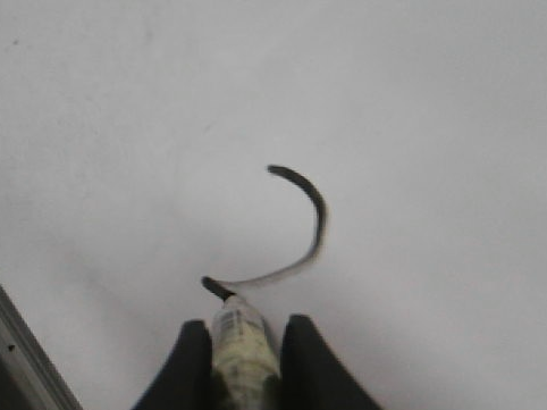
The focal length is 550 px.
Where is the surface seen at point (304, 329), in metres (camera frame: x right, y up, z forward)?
(0.006, -0.024, 0.108)

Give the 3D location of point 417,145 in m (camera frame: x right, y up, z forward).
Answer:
(0.043, 0.018, 0.170)

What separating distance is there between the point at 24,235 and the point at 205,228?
0.077 metres

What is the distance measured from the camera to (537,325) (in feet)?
0.499

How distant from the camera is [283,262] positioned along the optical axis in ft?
0.566

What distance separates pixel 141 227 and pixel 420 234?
0.301 ft

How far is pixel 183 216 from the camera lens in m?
0.185

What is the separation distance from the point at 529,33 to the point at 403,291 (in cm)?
8.5

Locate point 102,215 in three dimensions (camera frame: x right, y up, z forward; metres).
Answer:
(-0.061, -0.004, 0.196)

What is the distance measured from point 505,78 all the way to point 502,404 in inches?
3.65

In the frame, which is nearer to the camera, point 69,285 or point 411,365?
point 411,365

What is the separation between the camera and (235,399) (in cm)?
8.8

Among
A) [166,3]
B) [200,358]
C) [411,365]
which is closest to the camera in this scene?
[200,358]

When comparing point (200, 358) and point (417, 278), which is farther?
point (417, 278)

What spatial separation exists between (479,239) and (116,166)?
0.123 metres

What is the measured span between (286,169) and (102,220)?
0.227 ft

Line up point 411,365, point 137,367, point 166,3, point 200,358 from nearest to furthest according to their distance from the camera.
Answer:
point 200,358 < point 411,365 < point 137,367 < point 166,3

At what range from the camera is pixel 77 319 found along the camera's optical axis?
0.628ft

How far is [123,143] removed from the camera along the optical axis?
0.654ft

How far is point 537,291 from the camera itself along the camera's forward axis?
0.154 m

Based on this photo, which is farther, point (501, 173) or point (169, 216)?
point (169, 216)

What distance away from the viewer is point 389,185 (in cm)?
16.9

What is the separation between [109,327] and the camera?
0.187 metres
